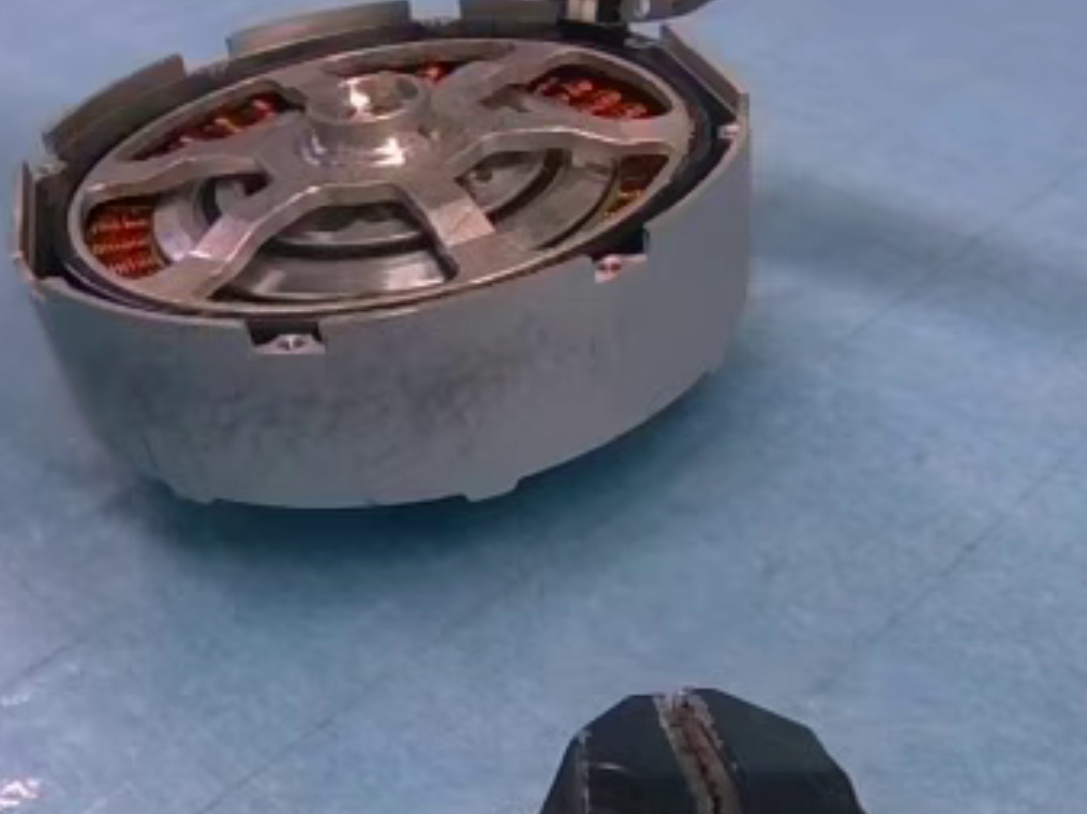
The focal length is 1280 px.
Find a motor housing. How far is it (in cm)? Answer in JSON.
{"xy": [416, 400], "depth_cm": 13.6}
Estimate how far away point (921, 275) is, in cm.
19.1
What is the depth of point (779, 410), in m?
0.171
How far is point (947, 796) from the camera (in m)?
0.125
